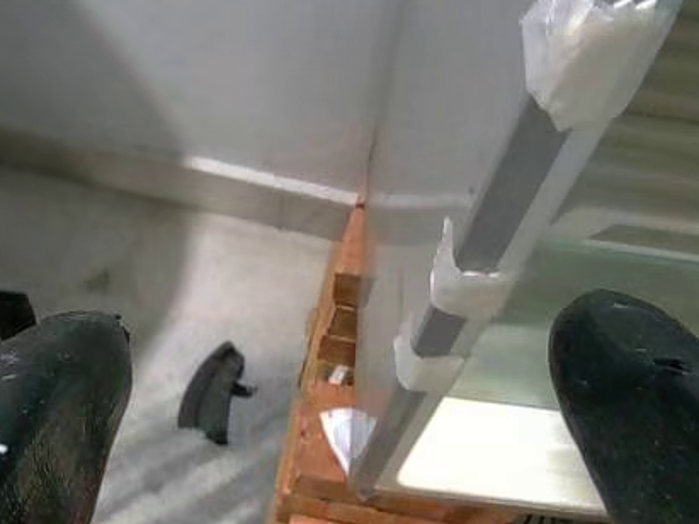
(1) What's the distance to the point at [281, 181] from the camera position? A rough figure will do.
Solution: Approximately 92 cm.
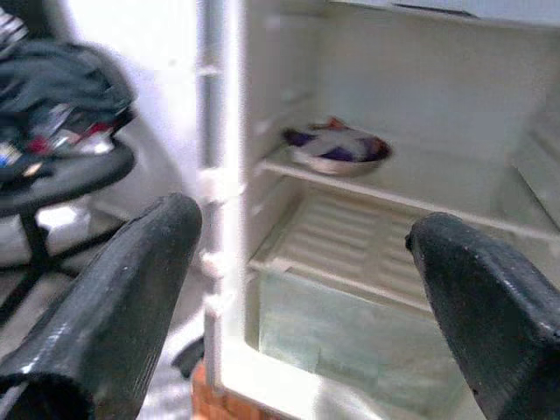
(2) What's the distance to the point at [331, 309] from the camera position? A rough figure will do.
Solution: Approximately 55 cm.
